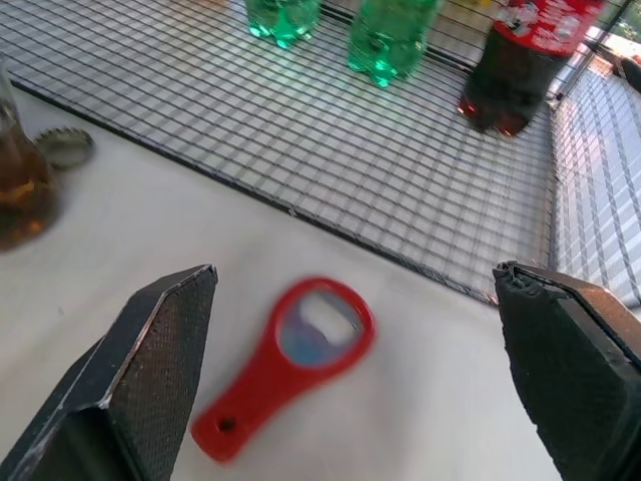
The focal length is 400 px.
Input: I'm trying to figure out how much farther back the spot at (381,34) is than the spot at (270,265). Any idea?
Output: 9.9 centimeters
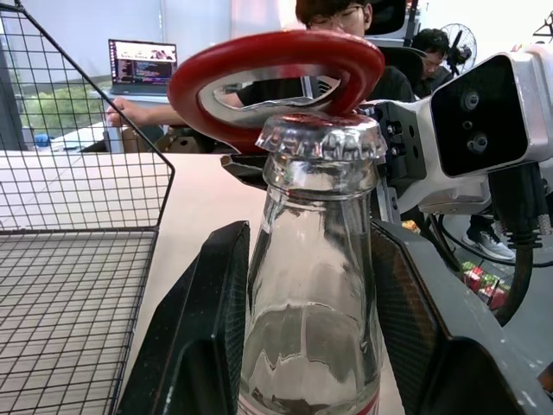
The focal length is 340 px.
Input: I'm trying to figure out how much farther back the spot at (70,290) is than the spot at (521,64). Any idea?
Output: 14.6 centimeters
